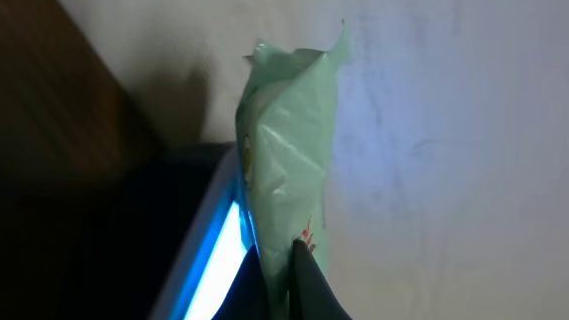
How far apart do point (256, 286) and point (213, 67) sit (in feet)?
0.43

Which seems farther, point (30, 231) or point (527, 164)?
point (527, 164)

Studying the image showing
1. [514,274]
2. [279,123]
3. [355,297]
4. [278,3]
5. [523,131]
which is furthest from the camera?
[355,297]

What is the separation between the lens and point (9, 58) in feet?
0.43

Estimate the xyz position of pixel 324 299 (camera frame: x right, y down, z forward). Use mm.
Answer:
(8, 27, 63)

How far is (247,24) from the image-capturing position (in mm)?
154

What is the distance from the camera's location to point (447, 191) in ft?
0.67

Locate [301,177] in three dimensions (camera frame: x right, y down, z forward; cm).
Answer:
(0.4, 0.5, 8.3)

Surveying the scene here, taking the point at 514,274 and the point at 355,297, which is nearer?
the point at 514,274

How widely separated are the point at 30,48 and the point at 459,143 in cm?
22.1

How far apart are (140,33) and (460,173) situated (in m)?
0.20

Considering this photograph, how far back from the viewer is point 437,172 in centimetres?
19.8

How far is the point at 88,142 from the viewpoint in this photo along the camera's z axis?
16.3cm

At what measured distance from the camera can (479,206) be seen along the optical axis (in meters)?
0.21

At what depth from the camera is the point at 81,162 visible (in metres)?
0.16

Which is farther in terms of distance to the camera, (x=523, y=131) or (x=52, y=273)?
(x=523, y=131)

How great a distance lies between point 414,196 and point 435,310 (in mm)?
155

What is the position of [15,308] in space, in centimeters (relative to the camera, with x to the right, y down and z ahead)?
(-10.5, 5.8, 12.2)

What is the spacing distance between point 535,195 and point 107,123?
0.831 feet

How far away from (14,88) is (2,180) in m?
0.04

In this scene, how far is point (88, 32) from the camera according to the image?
0.548 ft

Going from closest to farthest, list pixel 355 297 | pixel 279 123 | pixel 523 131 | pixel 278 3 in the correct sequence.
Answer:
pixel 279 123 < pixel 278 3 < pixel 523 131 < pixel 355 297

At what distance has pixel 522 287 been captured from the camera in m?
0.26
